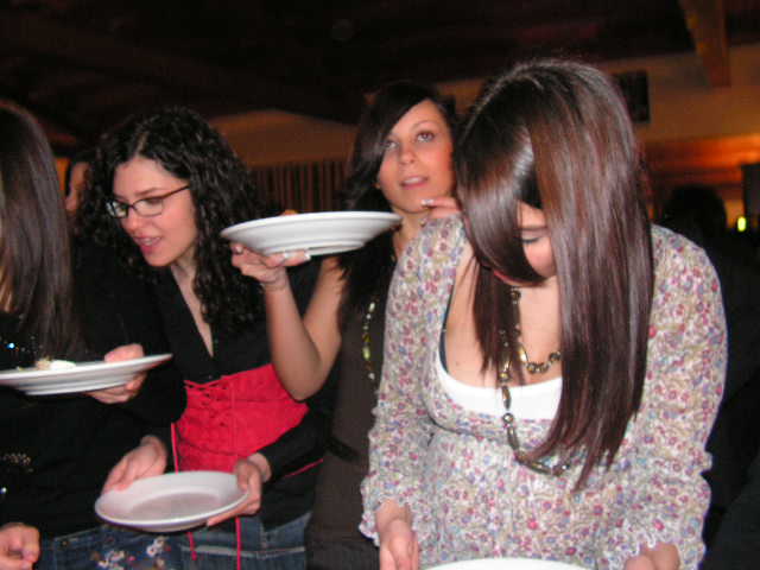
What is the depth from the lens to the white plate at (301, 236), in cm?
115.9
